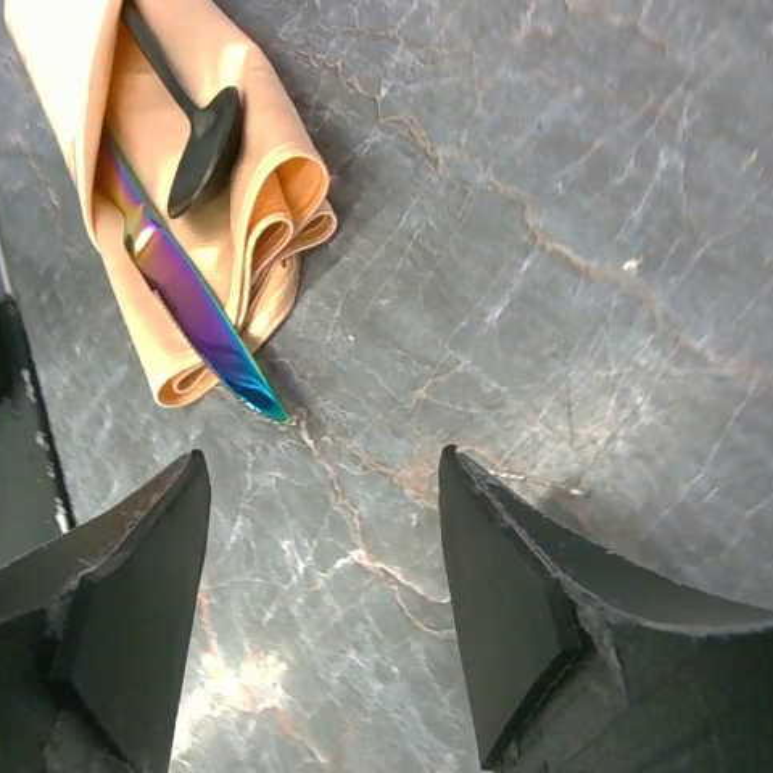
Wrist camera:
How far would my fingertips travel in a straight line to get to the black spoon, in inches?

~5.9in.

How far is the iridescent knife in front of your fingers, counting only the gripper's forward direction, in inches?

~4.5in.

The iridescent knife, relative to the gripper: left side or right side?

Left.

